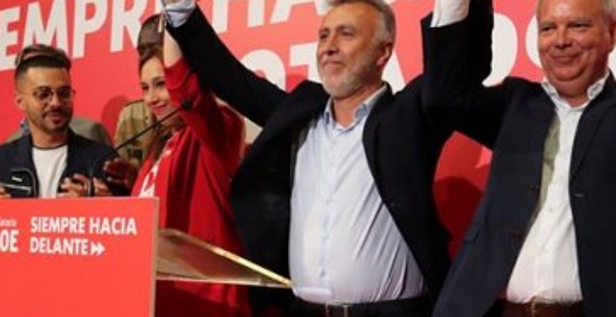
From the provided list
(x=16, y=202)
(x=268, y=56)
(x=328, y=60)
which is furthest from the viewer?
(x=268, y=56)

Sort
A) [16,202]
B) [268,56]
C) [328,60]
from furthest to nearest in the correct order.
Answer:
[268,56] → [328,60] → [16,202]

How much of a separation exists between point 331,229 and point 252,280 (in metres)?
0.59

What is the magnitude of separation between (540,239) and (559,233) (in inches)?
1.7

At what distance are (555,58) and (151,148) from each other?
137 centimetres

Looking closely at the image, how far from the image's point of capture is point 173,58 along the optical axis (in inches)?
122

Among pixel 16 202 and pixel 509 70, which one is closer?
pixel 16 202

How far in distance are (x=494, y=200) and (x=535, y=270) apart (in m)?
0.19

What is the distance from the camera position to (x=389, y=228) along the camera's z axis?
2749 mm

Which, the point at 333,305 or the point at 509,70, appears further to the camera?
the point at 509,70

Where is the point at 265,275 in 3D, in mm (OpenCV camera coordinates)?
(-83, 228, 2136)

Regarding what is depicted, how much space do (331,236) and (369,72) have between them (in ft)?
1.46

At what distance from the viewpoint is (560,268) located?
232cm

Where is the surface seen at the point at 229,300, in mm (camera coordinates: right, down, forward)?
(-212, 386, 2966)

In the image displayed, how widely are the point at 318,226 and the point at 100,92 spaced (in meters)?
2.10

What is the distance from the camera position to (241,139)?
3.25 metres

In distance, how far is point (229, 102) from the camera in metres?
3.15

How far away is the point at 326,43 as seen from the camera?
2.88 metres

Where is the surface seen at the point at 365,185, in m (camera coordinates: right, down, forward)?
(0.14, 0.07, 2.75)

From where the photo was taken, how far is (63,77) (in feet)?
11.1

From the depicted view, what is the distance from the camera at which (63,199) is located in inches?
88.2

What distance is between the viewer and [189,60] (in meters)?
3.07

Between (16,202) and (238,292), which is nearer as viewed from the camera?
(16,202)
